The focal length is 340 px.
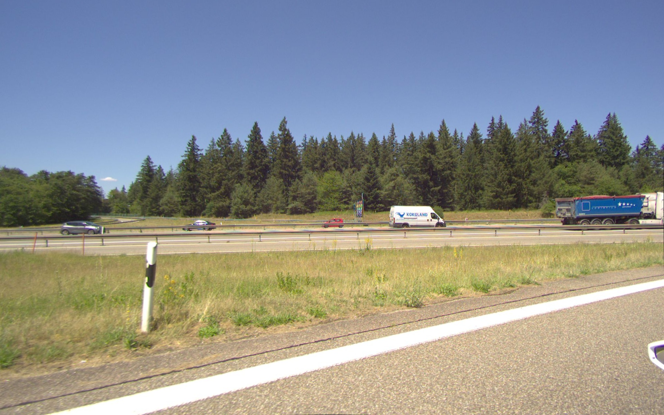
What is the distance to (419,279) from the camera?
6.18m

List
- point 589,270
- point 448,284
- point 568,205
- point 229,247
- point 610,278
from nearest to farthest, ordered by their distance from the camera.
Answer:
point 448,284 < point 610,278 < point 589,270 < point 229,247 < point 568,205

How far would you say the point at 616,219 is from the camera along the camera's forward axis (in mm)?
35808

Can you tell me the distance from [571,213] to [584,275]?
3283 cm

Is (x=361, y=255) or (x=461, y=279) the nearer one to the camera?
(x=461, y=279)

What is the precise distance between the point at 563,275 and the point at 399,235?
21641 mm

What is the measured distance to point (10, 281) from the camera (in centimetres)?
666

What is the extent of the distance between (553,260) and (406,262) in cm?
430

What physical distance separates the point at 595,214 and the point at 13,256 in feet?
153

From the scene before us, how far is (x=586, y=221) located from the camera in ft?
117

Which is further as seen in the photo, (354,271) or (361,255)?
(361,255)

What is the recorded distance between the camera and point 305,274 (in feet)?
24.2

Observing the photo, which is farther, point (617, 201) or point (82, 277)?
point (617, 201)

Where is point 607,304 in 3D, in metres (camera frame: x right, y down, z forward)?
(4.51, 1.50, 5.62)

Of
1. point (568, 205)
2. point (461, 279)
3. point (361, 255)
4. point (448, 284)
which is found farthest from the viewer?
point (568, 205)

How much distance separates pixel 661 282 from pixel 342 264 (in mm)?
7107

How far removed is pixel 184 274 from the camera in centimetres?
817

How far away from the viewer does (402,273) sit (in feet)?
25.1

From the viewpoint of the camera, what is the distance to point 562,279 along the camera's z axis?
7461mm

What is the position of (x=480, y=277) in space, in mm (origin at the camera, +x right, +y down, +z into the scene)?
(3248, 1431, 7565)

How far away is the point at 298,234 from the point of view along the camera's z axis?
3201cm

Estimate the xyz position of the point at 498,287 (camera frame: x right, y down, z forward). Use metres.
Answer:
(3.21, 1.47, 6.67)

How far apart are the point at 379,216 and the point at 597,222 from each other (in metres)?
19.9
